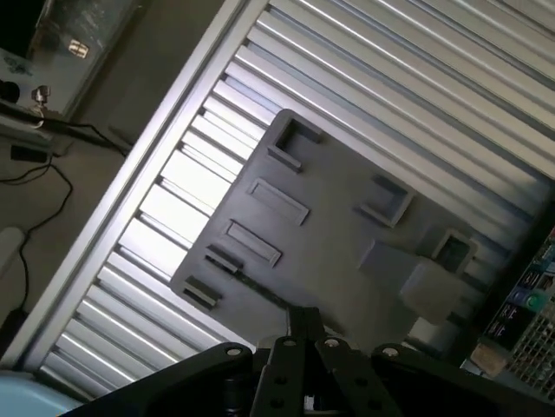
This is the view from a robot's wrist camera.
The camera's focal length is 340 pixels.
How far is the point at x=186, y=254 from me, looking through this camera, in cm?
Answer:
~32.9 cm
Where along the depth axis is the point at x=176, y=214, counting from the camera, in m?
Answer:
~0.336 m
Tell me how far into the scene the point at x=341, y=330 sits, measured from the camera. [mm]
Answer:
~321 mm
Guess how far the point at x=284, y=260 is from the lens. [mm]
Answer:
~322 mm
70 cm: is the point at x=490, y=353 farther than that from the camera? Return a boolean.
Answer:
False
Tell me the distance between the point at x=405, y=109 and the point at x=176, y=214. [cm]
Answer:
~24.5 cm
